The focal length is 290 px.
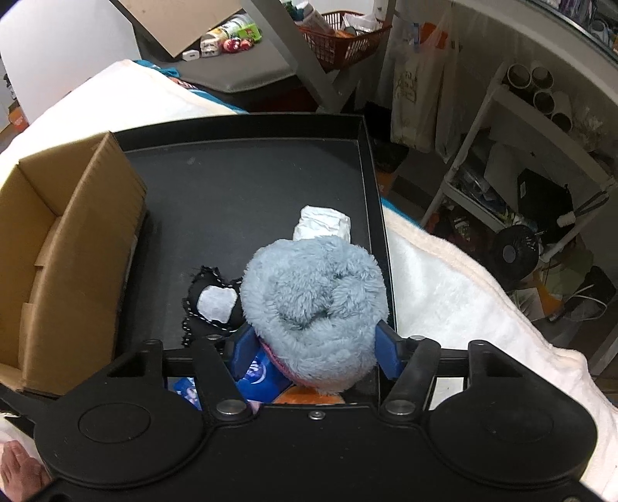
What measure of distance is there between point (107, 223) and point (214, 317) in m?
0.102

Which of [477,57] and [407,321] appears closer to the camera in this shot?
[407,321]

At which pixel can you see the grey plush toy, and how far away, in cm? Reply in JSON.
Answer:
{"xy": [315, 297], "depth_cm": 12.4}

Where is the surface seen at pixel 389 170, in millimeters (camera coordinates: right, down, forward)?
(170, -199, 631)

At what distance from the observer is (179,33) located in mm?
489

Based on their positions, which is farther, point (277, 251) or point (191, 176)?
point (191, 176)

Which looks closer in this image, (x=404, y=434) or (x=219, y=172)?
(x=404, y=434)

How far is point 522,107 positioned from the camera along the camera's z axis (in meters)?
0.318

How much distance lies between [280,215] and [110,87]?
53.4cm

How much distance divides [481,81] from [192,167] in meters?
0.494

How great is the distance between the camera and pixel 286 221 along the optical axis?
246mm

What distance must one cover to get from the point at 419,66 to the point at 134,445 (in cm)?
57.3

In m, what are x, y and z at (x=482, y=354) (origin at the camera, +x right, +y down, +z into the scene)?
(0.052, 0.031, 0.076)

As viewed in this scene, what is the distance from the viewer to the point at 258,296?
0.127 meters

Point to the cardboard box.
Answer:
(77, 232)

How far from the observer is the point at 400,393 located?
0.062 m

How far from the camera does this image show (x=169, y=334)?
19.3 centimetres

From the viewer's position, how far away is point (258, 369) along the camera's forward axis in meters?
0.168

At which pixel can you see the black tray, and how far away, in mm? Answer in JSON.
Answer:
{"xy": [247, 128], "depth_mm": 285}

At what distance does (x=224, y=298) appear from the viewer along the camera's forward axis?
191 millimetres
